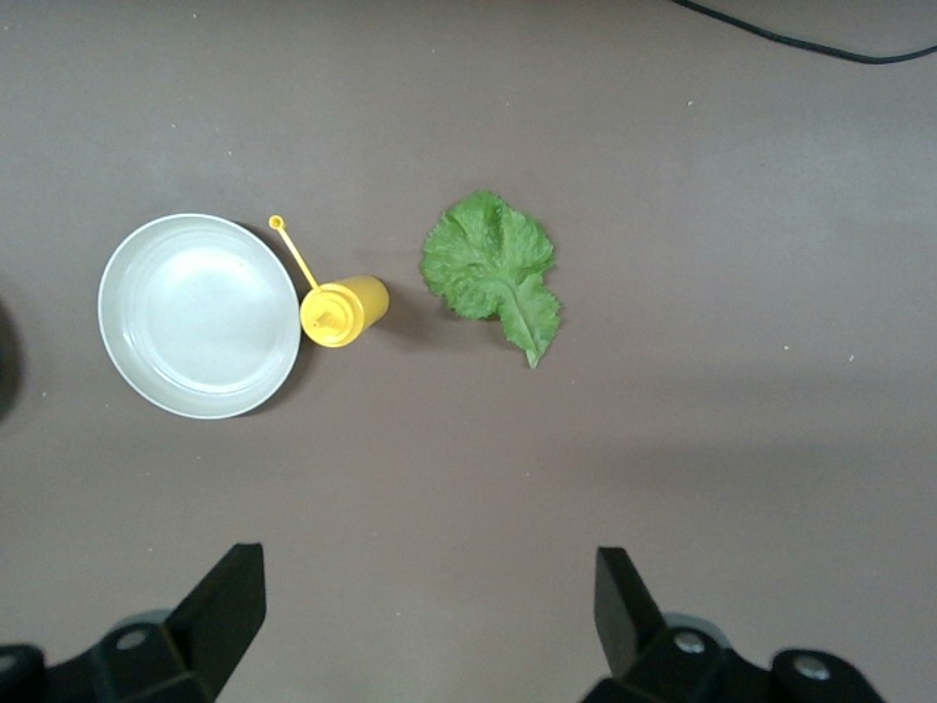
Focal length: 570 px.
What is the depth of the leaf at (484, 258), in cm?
53.9
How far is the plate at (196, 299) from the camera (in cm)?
55.0
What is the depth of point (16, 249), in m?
0.558
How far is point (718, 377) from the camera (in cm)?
55.6
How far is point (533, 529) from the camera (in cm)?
59.0
